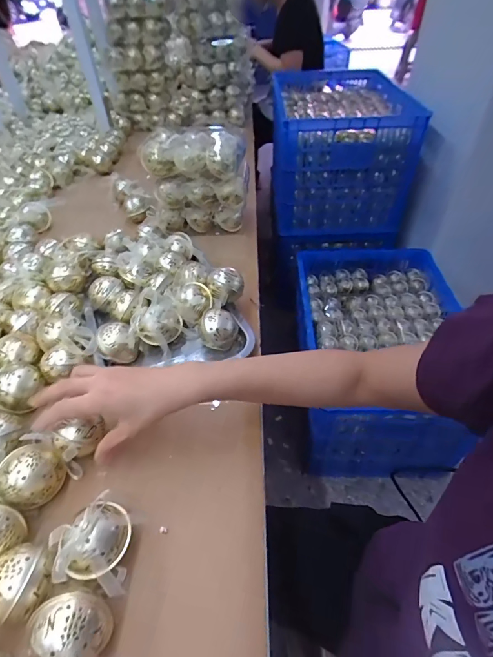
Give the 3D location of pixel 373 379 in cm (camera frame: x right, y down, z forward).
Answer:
(13.3, 5.3, 37.8)

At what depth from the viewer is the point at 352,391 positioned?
390mm

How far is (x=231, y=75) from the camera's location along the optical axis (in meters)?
1.173

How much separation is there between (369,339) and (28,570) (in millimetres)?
1010

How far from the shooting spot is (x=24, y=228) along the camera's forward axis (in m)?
0.687

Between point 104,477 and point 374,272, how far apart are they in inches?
47.71

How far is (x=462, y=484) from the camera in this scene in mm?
267

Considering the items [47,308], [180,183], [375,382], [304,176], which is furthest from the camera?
[304,176]

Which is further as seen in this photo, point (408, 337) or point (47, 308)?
point (408, 337)

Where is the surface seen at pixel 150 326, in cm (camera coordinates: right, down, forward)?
(-12.9, -0.2, 48.2)

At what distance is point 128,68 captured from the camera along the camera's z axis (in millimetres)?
1066

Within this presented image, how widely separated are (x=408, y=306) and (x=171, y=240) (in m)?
0.901

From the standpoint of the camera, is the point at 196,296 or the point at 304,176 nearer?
the point at 196,296

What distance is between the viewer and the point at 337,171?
129.8 cm

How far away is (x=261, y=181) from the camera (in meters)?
2.665

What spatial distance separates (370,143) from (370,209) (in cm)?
27.0

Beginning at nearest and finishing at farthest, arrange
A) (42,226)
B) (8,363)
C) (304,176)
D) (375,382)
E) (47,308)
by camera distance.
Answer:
(375,382) < (8,363) < (47,308) < (42,226) < (304,176)

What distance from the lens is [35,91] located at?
126.5cm

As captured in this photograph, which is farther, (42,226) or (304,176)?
(304,176)

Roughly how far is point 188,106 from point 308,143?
16.15 inches

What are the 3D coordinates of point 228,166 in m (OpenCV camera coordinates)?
(-0.032, -0.283, 0.634)

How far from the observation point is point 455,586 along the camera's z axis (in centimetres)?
24.5

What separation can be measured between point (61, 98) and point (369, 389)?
1.434 m
